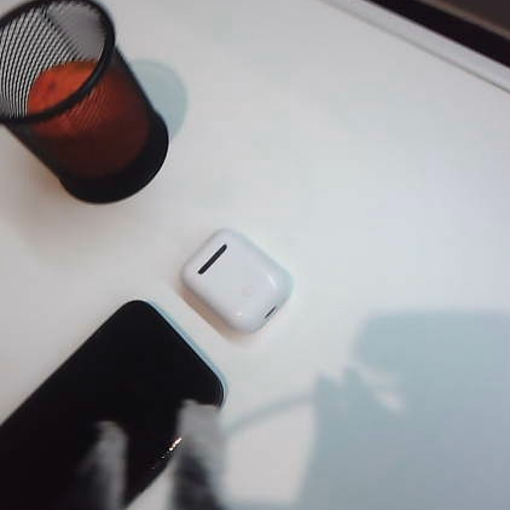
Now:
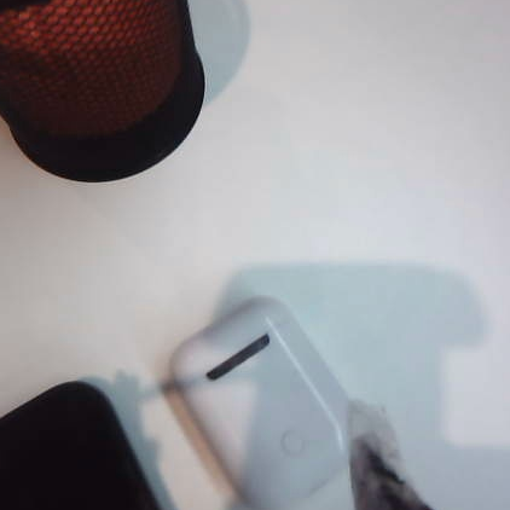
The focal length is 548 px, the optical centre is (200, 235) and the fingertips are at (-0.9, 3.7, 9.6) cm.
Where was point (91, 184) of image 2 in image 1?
[113, 202]
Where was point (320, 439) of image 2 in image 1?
[261, 284]
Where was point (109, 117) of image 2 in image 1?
[115, 160]
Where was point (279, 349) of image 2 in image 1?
[232, 249]
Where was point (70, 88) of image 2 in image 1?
[91, 150]
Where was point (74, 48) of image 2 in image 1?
[89, 128]
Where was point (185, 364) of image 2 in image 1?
[186, 272]
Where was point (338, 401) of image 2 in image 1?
[268, 264]
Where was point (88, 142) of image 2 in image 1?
[106, 176]
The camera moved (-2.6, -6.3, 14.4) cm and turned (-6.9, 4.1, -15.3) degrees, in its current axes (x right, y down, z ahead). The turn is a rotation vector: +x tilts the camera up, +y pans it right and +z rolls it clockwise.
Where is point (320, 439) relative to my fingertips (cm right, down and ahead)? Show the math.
Match in image 1: (261, 284)
Lens distortion: small
Without the rotation = (261, 284) rotated by (6.9, -4.1, 15.3) degrees = (216, 228)
Shift in y = 228 - 439 = -211 px
Pixels from centre = 228 - 235 = -7 px
Depth = (focal length · move down - pixels from centre · move ahead) / shift = (548 · (-6.3) - (-7) · 14.4) / (-211) = (-3452.4 - (-100.8)) / (-211) = -3351.6 / (-211) = 15.9 cm
Right of the camera = (x - centre x) · depth / focal length = (320 - 200) · 15.9 / 548 = 3.5 cm
Down from the camera = (y - centre y) · depth / focal length = (439 - 235) · 15.9 / 548 = 5.9 cm
Offset = (right, down, depth) - fingertips = (3.5, 5.9, 15.9) - (-0.9, 3.7, 9.6) = (4.4, 2.2, 6.3) cm
Would closing now pinch that exact spot? no
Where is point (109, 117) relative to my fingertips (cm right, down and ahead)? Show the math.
Match in image 1: (115, 160)
Lens distortion: small
Without the rotation = (115, 160) rotated by (6.9, -4.1, 15.3) degrees = (105, 65)
Shift in y = 65 - 117 = -52 px
Pixels from centre = 65 - 235 = -170 px
Depth = (focal length · move down - pixels from centre · move ahead) / shift = (548 · (-6.3) - (-170) · 14.4) / (-52) = (-3452.4 - (-2448)) / (-52) = -1004.4 / (-52) = 19.3 cm
Right of the camera = (x - centre x) · depth / focal length = (109 - 200) · 19.3 / 548 = -3.2 cm
Down from the camera = (y - centre y) · depth / focal length = (117 - 235) · 19.3 / 548 = -4.2 cm
Offset = (right, down, depth) - fingertips = (-3.2, -4.2, 19.3) - (-0.9, 3.7, 9.6) = (-2.3, -7.9, 9.7) cm
Would closing now pinch that exact spot? no
